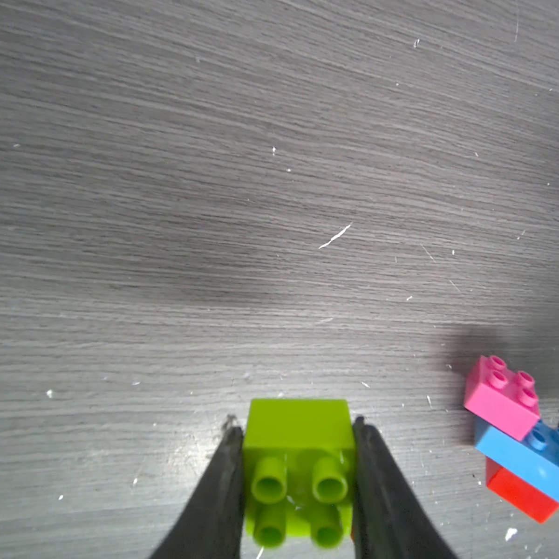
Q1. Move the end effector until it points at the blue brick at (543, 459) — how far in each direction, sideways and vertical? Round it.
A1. You'd go 13 cm to the right and 7 cm down.

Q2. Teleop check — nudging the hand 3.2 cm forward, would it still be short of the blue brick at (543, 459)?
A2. yes

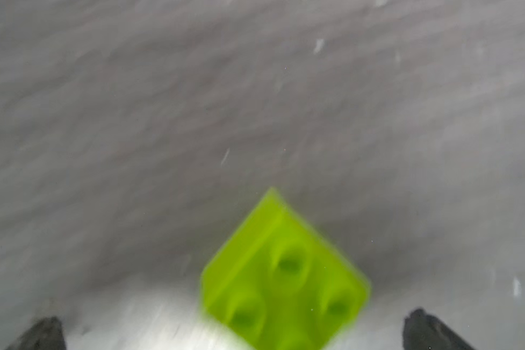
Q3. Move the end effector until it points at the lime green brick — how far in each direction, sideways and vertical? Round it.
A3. You'd go 2 cm to the right and 1 cm up.

